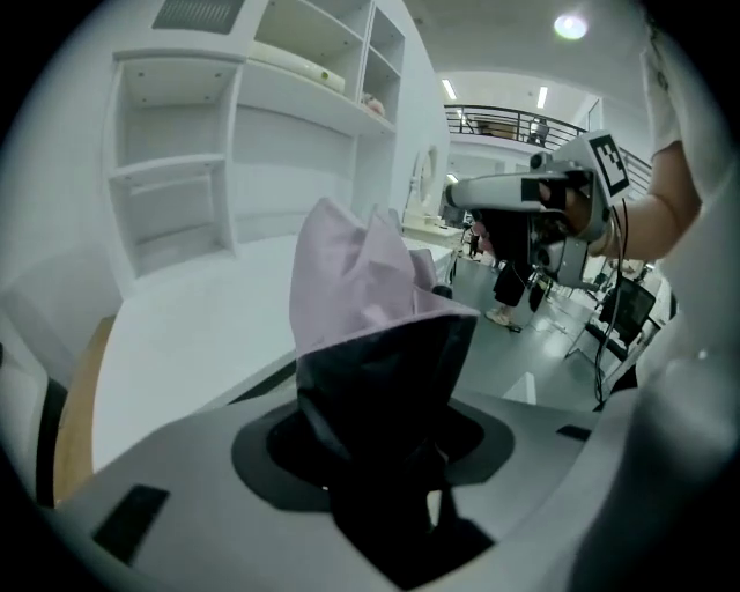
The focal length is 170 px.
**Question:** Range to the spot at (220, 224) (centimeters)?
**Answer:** 38.4 cm, roughly.

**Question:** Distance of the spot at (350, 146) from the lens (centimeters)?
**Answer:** Approximately 75.5 cm.

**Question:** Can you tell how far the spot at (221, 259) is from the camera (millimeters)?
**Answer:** It's 369 mm away.

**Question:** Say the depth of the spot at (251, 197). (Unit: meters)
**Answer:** It's 0.515 m away.

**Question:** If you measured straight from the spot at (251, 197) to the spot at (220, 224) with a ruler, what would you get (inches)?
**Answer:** Looks like 8.1 in.

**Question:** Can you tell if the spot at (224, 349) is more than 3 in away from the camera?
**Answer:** yes

